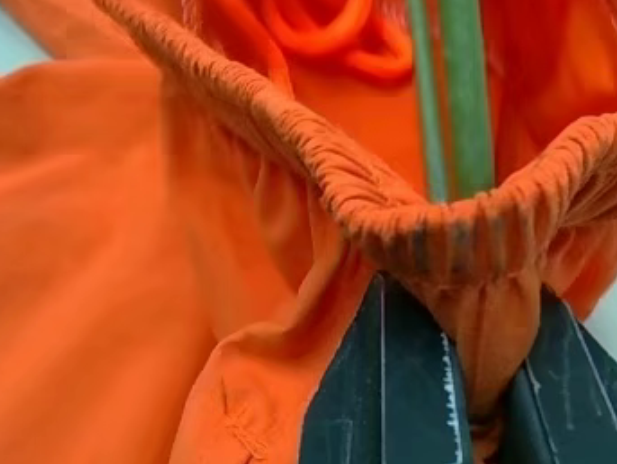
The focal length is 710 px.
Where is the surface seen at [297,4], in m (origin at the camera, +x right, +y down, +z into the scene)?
(-0.002, -0.043, 0.138)

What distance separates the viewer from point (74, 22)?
248 mm

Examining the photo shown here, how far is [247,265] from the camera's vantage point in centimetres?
14.8

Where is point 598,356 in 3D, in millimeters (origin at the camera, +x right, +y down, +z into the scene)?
(29, 12, 68)

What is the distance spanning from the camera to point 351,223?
68mm

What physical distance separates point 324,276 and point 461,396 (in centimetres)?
5.4

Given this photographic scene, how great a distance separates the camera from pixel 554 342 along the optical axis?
0.228 ft

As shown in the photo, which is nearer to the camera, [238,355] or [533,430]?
[533,430]

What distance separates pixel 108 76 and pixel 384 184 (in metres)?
0.167

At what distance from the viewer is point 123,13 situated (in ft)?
0.367

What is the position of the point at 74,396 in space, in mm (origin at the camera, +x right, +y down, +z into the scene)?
(-52, 37, 168)

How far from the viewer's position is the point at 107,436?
6.55 inches

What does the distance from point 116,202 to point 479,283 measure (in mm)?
146

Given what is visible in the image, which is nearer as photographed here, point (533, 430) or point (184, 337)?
point (533, 430)

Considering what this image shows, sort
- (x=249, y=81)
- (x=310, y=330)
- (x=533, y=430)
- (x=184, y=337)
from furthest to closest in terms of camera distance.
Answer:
(x=184, y=337)
(x=310, y=330)
(x=249, y=81)
(x=533, y=430)

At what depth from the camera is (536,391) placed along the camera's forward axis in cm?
6.5

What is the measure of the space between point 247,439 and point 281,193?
1.71 inches

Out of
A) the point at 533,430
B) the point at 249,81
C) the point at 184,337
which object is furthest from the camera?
the point at 184,337

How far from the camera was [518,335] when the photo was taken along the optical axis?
6.8 centimetres

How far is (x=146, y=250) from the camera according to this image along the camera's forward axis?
0.611ft

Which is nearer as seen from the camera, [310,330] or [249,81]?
[249,81]

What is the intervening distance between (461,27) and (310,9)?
60 millimetres

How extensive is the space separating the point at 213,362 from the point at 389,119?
0.183ft
